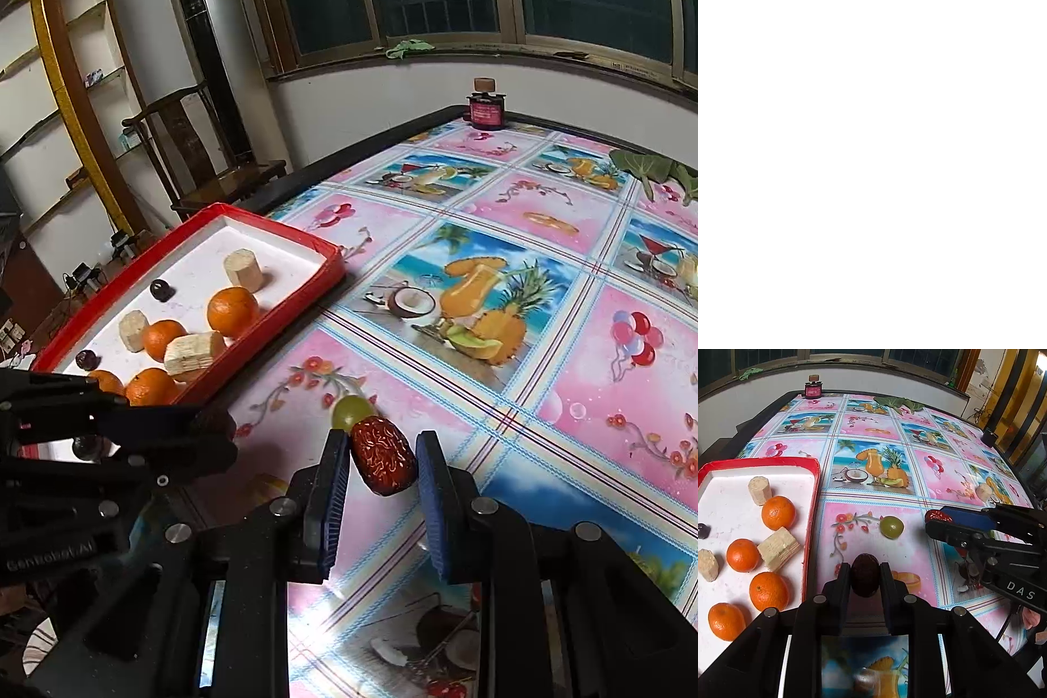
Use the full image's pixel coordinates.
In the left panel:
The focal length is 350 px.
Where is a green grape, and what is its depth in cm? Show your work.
Location: (351, 409)
Endpoints: (330, 424), (367, 399)
Apparent size = √((367 - 330)² + (424 - 399)²) = 45 px
Physical size ≈ 2.2 cm
Distance from the camera = focal length · physical size / apparent size = 350 · 2.2 / 45 = 17.1 cm
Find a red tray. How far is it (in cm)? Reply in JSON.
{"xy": [281, 231], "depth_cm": 27.7}
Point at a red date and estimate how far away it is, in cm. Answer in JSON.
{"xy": [384, 455], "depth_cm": 11.2}
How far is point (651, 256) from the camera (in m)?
0.23
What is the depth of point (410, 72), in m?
1.12
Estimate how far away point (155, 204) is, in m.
1.59
